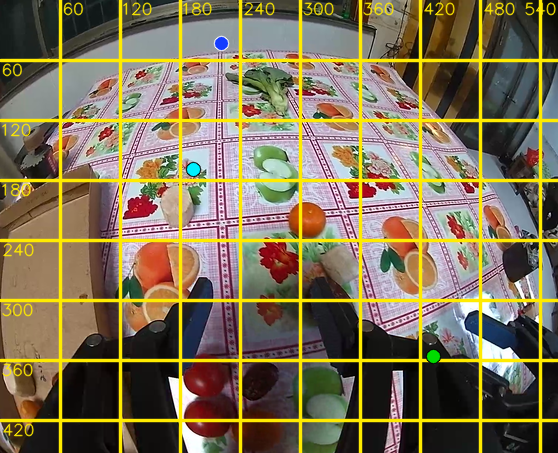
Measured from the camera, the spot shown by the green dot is 5.7 cm away.
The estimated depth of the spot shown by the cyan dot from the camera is 24.3 cm.
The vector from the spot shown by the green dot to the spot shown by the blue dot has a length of 136.0 cm.
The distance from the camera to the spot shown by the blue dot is 89.4 cm.
